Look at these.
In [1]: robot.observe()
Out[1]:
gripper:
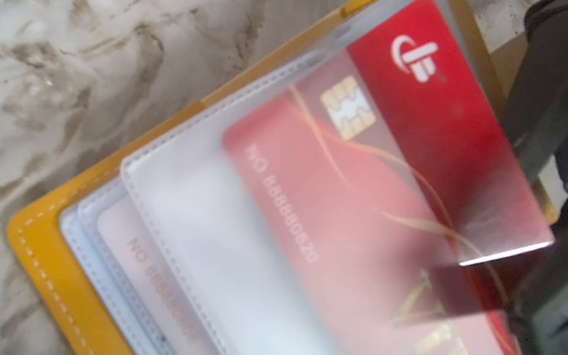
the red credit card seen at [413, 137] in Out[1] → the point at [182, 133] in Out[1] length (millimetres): 50
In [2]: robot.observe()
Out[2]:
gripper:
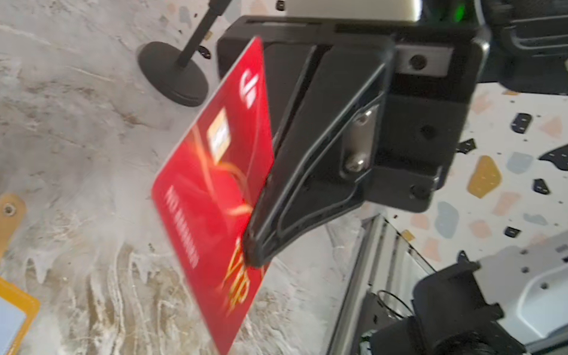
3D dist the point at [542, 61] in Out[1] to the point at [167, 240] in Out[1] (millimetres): 106
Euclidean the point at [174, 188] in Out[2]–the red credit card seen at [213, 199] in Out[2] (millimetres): 19
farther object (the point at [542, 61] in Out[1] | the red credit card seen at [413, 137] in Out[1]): point at [542, 61] in Out[1]
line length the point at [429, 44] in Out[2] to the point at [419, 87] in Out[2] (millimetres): 15
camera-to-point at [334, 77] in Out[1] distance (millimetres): 95
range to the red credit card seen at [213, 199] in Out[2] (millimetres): 108
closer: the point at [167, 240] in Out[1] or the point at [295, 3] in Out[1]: point at [167, 240] in Out[1]
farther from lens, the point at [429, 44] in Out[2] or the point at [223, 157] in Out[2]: point at [429, 44] in Out[2]
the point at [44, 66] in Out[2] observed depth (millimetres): 407
